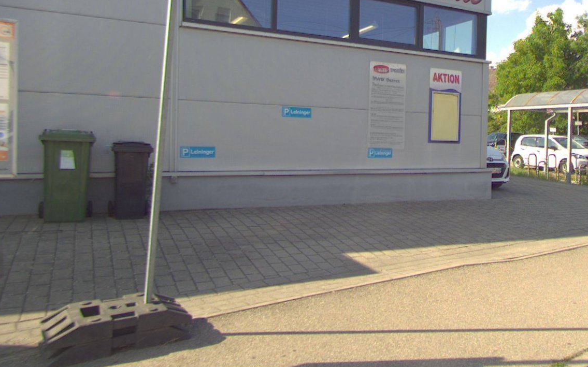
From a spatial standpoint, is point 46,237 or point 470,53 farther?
point 470,53

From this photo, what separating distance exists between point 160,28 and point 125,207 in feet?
8.11

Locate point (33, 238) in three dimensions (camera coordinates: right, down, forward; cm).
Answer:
(-258, 52, 567)

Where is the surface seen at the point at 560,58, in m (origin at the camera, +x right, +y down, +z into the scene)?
(18.59, -8.35, 33.36)

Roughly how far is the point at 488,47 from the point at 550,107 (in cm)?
1058

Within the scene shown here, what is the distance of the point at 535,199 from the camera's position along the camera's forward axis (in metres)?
9.77

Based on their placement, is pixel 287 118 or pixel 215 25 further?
pixel 287 118

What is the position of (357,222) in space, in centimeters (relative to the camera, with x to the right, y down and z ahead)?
(89, 52, 714)

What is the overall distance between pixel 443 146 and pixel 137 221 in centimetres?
553

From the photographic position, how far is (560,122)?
117 feet

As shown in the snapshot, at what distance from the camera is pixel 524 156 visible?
20.5m

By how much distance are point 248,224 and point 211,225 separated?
468mm

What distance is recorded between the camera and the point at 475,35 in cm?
976

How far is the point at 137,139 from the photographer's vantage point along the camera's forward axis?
6885 millimetres

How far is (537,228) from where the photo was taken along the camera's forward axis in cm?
747

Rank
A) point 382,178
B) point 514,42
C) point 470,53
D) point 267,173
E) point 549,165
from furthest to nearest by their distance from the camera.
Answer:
point 514,42
point 549,165
point 470,53
point 382,178
point 267,173

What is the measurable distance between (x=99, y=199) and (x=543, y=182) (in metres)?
11.3

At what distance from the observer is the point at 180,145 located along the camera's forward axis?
25.2ft

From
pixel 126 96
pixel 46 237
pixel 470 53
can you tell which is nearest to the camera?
pixel 46 237

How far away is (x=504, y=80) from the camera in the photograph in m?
36.5

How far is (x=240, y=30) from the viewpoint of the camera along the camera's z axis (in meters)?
7.85

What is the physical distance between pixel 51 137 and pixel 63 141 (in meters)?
0.13

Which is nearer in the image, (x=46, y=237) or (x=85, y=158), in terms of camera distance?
(x=46, y=237)
